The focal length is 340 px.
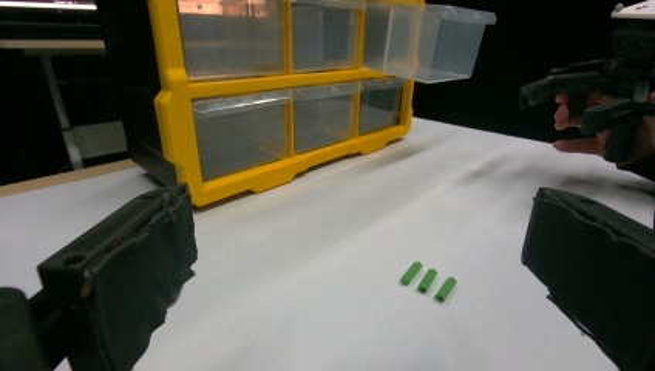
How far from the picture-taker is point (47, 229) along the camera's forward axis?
289 mm

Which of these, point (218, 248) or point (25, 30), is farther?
point (25, 30)

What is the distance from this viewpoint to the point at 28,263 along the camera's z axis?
0.806 feet

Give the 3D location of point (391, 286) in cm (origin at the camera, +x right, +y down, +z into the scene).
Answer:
(4.5, 7.1, 23.8)

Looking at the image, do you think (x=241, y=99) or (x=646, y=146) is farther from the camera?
(x=646, y=146)

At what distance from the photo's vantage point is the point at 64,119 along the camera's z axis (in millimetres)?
1369

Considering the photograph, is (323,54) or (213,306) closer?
(213,306)

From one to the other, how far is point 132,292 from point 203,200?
10.51 inches

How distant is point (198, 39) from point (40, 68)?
4.896 ft

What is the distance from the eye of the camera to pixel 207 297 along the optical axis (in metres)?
0.22

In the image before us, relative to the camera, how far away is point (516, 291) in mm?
237

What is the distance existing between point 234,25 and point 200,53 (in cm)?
4.3

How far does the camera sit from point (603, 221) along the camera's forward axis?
7.1cm

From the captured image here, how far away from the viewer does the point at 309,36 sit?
14.66 inches

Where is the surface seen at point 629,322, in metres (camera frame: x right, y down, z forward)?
(0.059, 0.026, 0.065)

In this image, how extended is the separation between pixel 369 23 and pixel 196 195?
0.30 metres

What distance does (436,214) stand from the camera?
338 millimetres

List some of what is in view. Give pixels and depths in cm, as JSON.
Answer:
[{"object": "organizer", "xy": [285, 93], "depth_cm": 35.9}]
